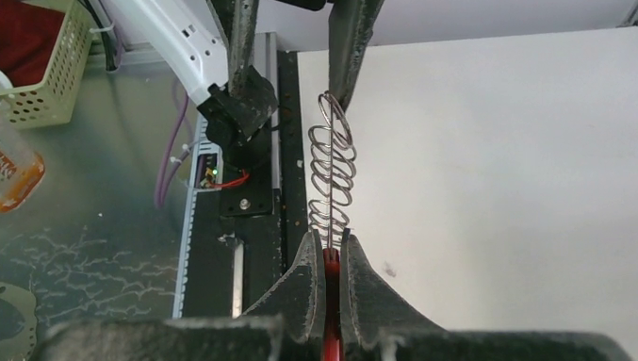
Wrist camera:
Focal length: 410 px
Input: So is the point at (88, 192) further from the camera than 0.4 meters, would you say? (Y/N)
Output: Y
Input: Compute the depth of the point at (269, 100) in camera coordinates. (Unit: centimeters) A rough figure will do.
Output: 51 centimeters
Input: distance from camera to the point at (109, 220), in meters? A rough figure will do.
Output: 0.56 meters
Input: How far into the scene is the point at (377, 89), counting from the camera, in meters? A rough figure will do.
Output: 0.69 meters
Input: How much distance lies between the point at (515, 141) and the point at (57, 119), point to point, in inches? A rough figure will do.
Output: 28 inches
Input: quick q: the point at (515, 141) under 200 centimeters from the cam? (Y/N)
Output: Y
